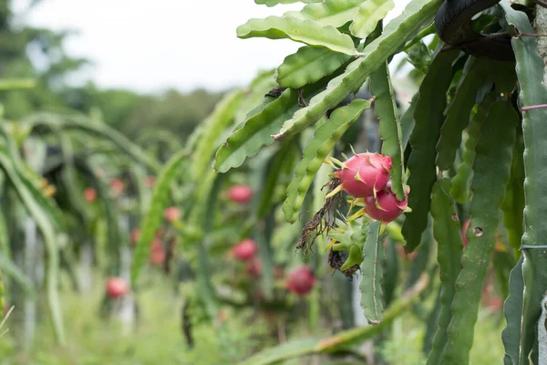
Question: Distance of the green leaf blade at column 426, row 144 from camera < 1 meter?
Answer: no

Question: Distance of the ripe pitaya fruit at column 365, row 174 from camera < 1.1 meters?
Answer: no

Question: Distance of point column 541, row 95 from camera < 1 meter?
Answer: no

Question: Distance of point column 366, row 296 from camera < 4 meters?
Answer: yes

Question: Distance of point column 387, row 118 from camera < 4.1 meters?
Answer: yes

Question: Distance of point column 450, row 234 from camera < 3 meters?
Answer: yes

